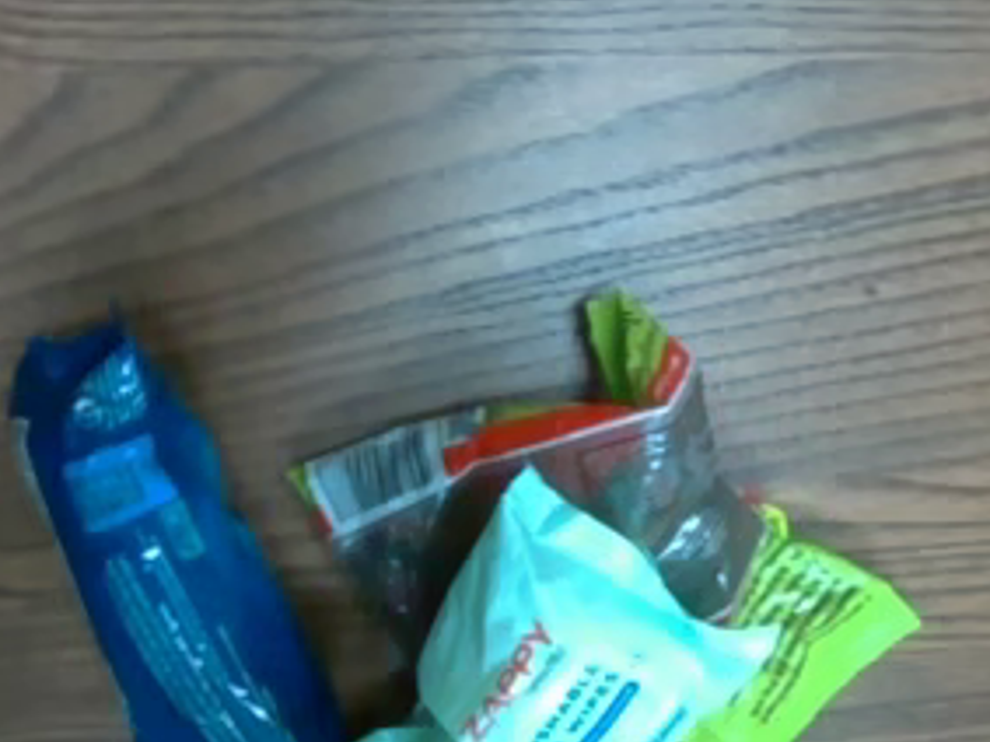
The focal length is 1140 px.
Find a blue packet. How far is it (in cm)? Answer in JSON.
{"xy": [236, 712], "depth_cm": 28.6}
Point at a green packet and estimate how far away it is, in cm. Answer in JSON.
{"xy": [841, 617], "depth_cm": 32.9}
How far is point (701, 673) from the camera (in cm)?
27.2
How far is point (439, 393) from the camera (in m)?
0.32
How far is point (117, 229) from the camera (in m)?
0.30
